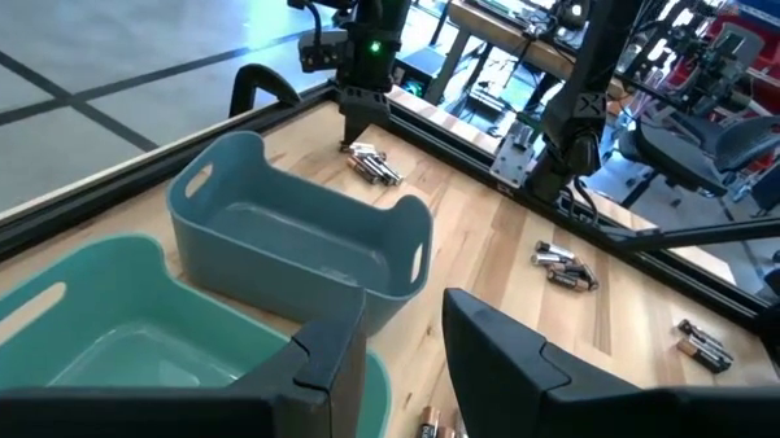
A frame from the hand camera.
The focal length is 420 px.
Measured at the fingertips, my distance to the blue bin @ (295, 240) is 0.324 m.
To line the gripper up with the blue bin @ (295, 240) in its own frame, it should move 0.085 m to the left and 0.092 m down.
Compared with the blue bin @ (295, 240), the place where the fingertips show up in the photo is lower.
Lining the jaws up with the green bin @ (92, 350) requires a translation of 0.196 m to the left and 0.112 m down.
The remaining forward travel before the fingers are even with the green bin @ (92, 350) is 0.140 m.
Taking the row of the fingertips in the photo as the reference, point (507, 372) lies below it.
